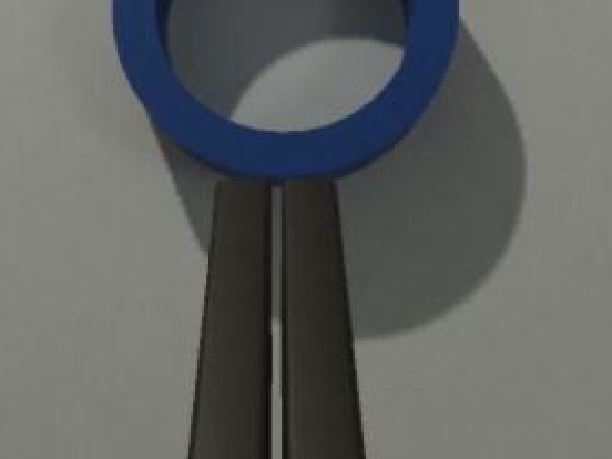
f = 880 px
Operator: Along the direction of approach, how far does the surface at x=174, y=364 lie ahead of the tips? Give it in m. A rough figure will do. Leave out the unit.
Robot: 0.12
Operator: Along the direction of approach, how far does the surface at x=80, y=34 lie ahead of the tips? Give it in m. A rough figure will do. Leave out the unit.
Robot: 0.19
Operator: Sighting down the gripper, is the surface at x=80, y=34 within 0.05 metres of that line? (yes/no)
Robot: no
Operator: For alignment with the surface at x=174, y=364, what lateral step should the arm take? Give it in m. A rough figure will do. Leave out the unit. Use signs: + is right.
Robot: -0.03
